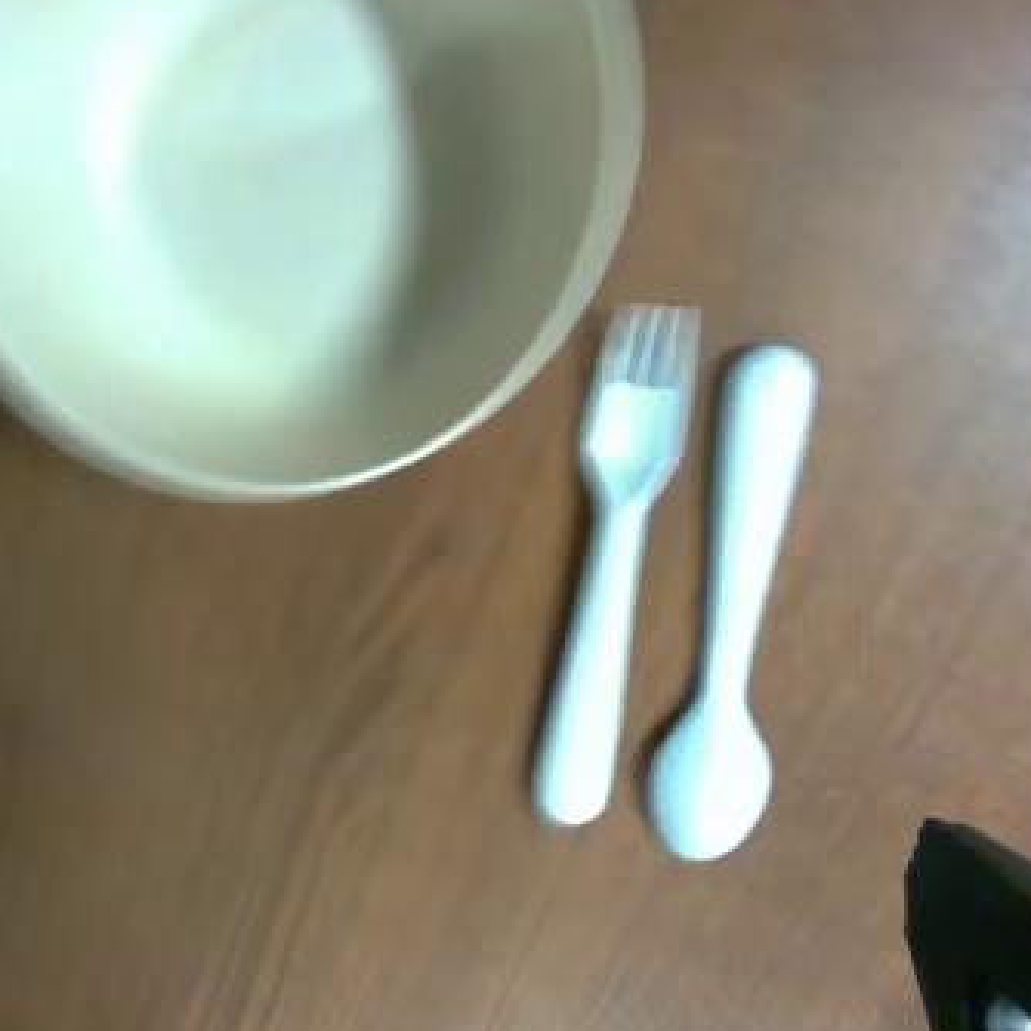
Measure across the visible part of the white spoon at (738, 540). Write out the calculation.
Physical span ≈ 15.6 cm
Edge pixels: (702, 858), (760, 349)
Span in pixels = √((760 − 702)² + (858 − 349)²) = 512 px
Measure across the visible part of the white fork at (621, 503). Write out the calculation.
Physical span ≈ 15.9 cm
Edge pixels: (564, 822), (658, 305)
Span in pixels = √((658 − 564)² + (822 − 305)²) = 525 px
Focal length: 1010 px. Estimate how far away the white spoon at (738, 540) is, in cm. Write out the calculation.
Distance from the camera = focal length × physical span ÷ span in pixels = 1010 × 15.6 ÷ 512 = 30.8 cm
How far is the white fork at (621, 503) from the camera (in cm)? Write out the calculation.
Distance from the camera = focal length × physical span ÷ span in pixels = 1010 × 15.9 ÷ 525 = 30.6 cm
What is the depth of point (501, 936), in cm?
33.2
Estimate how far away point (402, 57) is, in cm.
27.9
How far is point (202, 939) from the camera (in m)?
0.350
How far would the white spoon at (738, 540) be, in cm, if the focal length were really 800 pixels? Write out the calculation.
Distance from the camera = focal length × physical span ÷ span in pixels = 800 × 15.6 ÷ 512 = 24.4 cm
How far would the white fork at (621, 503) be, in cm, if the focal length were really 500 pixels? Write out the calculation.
Distance from the camera = focal length × physical span ÷ span in pixels = 500 × 15.9 ÷ 525 = 15.1 cm
